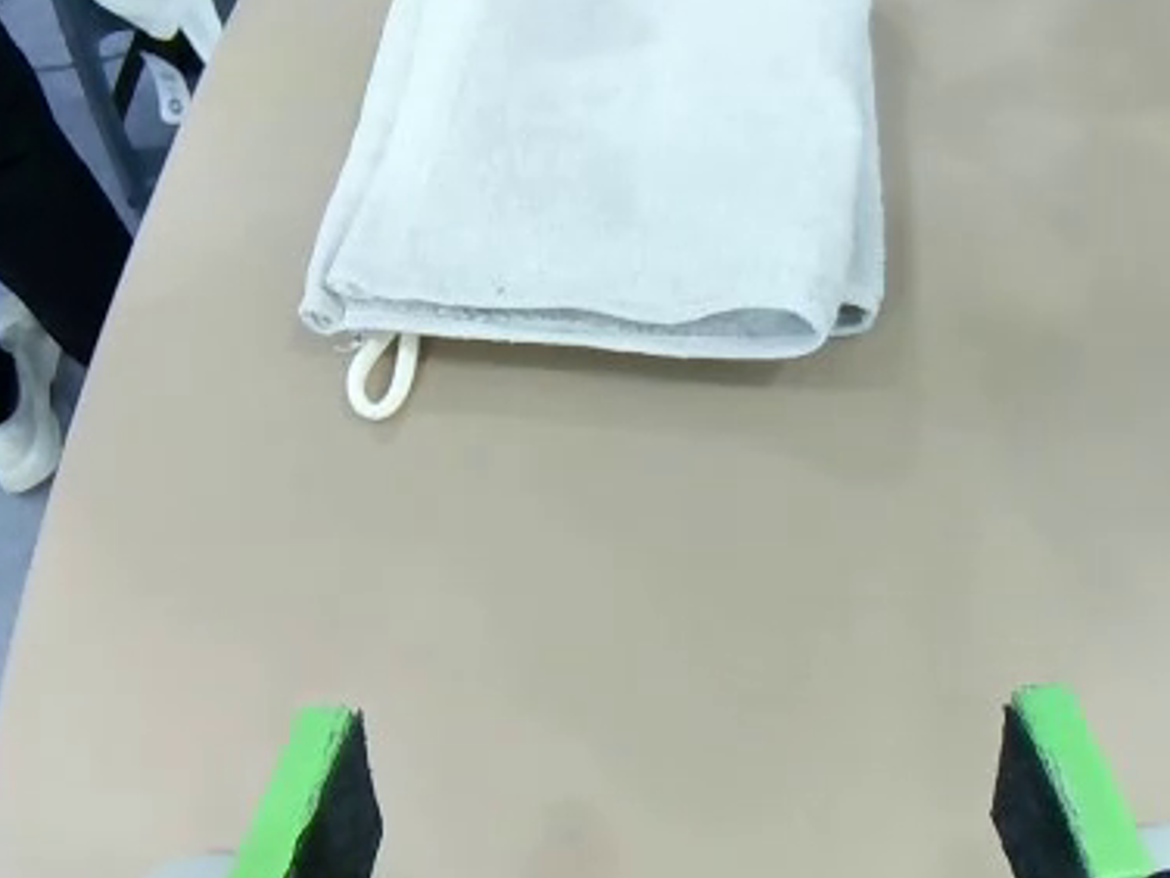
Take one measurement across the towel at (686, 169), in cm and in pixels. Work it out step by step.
Physical span ≈ 18.9 cm
Edges: (339, 182), (880, 163)
Apparent span = √((880 - 339)² + (182 - 163)²) = 541 px
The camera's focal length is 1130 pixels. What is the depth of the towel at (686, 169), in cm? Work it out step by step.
Distance from the camera = focal length × physical span / apparent span = 1130 × 18.9 / 541 = 39.5 cm
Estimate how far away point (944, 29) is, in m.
0.42
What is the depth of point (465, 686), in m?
0.31
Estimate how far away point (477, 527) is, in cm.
33.0
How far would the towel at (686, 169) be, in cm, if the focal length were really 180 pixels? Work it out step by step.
Distance from the camera = focal length × physical span / apparent span = 180 × 18.9 / 541 = 6.3 cm
